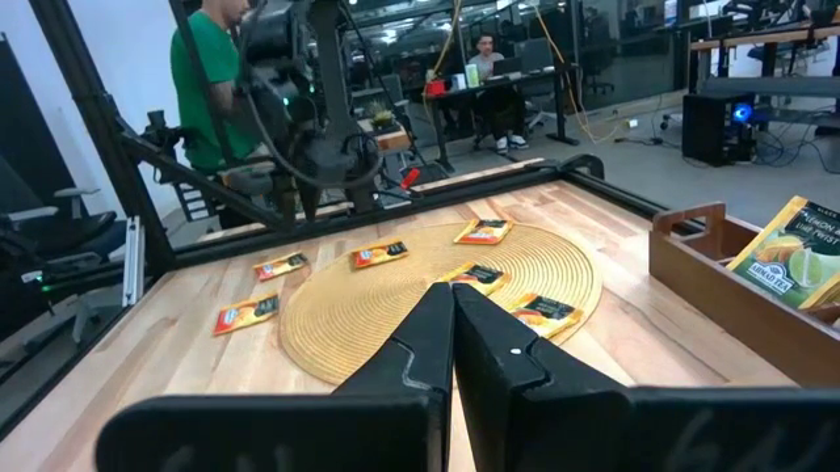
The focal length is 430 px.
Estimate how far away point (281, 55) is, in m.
0.50
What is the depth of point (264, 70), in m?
0.49
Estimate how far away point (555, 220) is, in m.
0.61
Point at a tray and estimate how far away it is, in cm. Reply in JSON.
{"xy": [715, 289], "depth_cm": 34.4}
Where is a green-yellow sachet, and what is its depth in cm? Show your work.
Location: (794, 256)
Opposite edges: (772, 294), (828, 208)
Span in the image = sqrt((828 - 772)**2 + (294 - 208)**2) = 103 px
Actual span ~ 7.1 cm
Depth = focal length * actual span / span in the image = 430 * 7.1 / 103 = 29.6 cm
